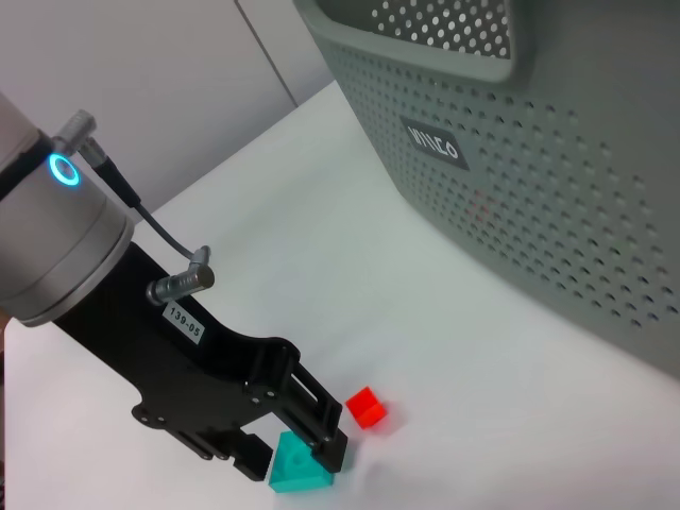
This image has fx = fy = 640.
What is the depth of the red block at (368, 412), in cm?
32.9
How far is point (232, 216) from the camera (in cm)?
60.0
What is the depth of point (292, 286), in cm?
46.7
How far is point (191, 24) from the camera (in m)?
0.673
